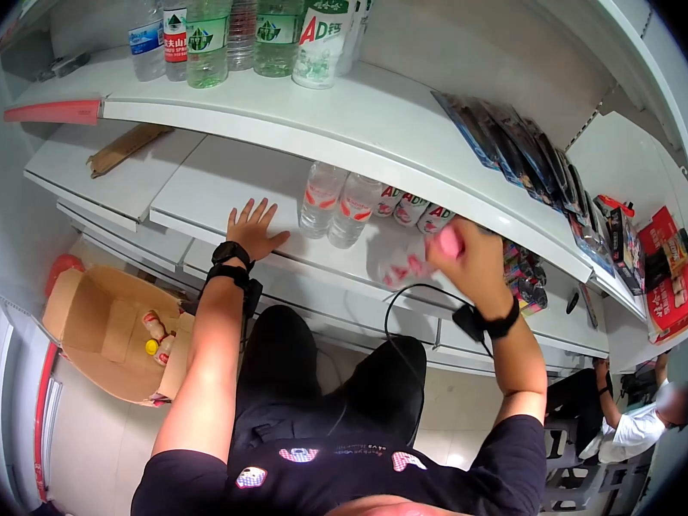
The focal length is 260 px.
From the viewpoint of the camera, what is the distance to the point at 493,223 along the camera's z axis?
291 millimetres

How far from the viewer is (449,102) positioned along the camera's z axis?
0.40 m

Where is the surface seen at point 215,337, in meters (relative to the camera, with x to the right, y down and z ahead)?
(-0.164, 0.104, 0.298)

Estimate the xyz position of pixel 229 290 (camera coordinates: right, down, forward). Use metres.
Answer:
(-0.167, 0.048, 0.358)

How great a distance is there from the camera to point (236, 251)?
1.321 ft

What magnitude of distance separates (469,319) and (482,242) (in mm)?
133

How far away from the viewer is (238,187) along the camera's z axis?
1.871 feet

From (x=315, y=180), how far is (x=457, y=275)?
0.28 meters

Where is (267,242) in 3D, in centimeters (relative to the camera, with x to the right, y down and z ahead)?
(-14.9, -3.1, 49.7)

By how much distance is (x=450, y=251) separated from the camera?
0.32m

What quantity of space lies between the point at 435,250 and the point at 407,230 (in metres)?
0.34

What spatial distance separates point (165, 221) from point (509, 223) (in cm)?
65.3

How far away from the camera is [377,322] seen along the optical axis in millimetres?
823

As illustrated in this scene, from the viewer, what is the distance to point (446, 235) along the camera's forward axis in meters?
0.32

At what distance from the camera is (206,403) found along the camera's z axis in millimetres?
236

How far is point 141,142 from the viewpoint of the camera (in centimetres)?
52.6
